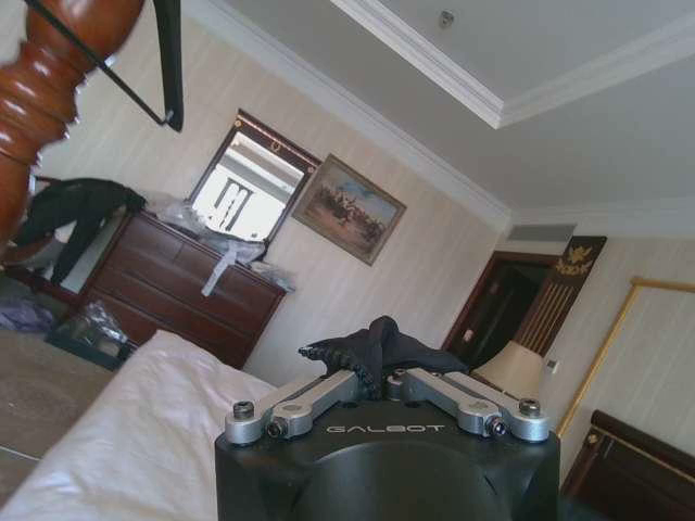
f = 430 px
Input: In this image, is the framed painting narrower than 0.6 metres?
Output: Nope.
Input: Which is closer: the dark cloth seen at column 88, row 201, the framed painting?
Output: Checking the dark cloth seen at column 88, row 201 against the framed painting, the one with less depth is the dark cloth.
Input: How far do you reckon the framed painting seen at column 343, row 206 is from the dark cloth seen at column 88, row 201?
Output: A straight line from the framed painting seen at column 343, row 206 to the dark cloth seen at column 88, row 201 would be 1.88 metres long.
